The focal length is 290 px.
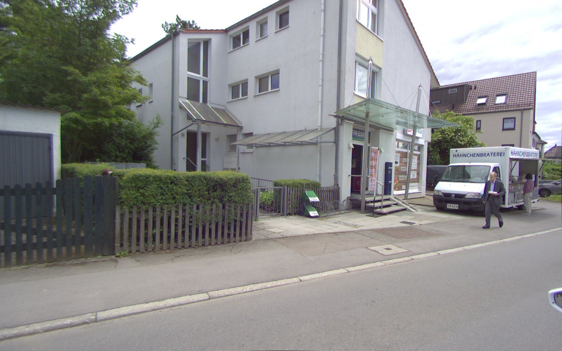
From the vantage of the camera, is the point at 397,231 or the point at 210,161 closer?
the point at 397,231

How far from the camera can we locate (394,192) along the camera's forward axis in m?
15.1

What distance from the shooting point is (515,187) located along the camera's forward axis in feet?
41.3

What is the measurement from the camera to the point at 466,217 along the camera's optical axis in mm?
10150

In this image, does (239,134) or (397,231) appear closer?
(397,231)

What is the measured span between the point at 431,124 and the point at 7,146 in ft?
82.2

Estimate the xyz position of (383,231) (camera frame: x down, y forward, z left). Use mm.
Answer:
(1347, 7486, -2602)

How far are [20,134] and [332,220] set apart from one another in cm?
852

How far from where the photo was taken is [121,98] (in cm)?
1063

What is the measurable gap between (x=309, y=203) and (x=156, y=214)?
5.31 meters

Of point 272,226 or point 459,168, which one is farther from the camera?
point 459,168

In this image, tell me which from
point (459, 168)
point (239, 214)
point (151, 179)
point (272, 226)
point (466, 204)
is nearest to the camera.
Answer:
point (151, 179)

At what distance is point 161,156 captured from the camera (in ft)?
51.1

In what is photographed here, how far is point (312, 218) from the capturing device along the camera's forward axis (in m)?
8.76

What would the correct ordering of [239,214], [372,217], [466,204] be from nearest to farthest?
[239,214] < [372,217] < [466,204]

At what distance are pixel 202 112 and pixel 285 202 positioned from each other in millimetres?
7612

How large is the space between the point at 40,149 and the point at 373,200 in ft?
34.9

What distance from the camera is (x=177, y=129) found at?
14.1 m

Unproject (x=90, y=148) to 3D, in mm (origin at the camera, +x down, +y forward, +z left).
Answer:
(-1144, 11826, 7915)

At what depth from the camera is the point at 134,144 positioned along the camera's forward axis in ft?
39.9

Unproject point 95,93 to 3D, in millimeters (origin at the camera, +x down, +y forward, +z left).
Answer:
(-2714, 9646, 6265)

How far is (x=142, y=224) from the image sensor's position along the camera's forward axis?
5146 millimetres

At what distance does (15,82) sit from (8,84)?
262mm
